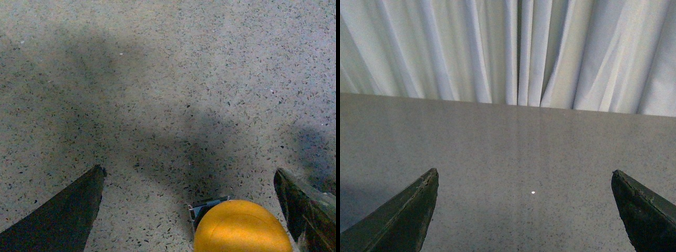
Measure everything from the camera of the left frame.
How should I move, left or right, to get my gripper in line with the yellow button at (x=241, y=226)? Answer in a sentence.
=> The side of the gripper that the yellow button at (x=241, y=226) is on is the right.
